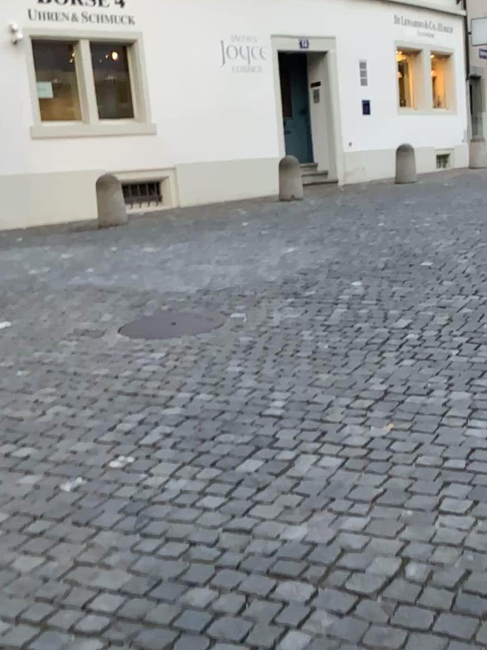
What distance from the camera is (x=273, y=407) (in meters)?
4.30

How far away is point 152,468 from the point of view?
3.68m

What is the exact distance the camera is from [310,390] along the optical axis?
4483mm

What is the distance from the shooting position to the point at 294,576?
2698 millimetres

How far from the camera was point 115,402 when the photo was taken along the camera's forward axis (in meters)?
4.65

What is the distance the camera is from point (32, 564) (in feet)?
9.81

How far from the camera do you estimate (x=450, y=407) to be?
3.98 metres

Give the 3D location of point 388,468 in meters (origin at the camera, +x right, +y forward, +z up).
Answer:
(0.56, 3.39, -0.55)

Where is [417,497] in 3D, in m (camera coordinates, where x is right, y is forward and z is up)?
(0.61, 3.12, -0.61)

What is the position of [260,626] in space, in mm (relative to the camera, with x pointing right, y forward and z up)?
(49, 2467, -823)

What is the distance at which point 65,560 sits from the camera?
2987 millimetres

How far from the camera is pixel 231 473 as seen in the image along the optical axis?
354cm
